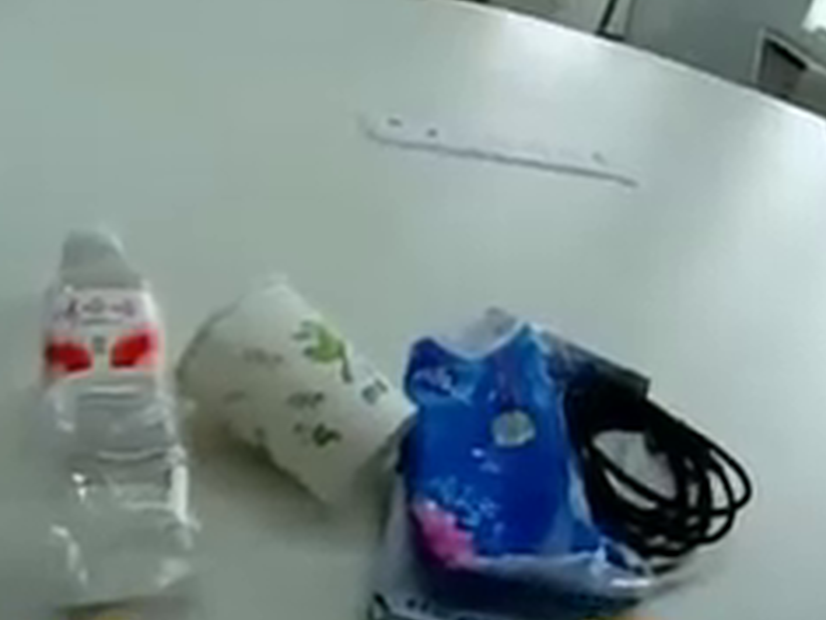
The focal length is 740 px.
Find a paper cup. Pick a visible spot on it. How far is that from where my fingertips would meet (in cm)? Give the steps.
Where the fingertips would meet: at (346, 601), depth ~ 12.4 cm
Paper cup: at (274, 373), depth ~ 27.3 cm
Ahead = object depth - fingertip depth = 27.3 - 12.4 = 14.9 cm
Right of the fingertips ~ -2.9 cm
Down from the fingertips ~ -2.9 cm
Total distance = sqrt(ahead**2 + right**2 + down**2) = sqrt(14.9**2 + (-2.9)**2 + (-2.9)**2) = 15.5 cm
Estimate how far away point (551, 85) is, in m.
0.88
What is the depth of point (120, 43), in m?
0.64
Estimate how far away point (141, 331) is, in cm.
27.3
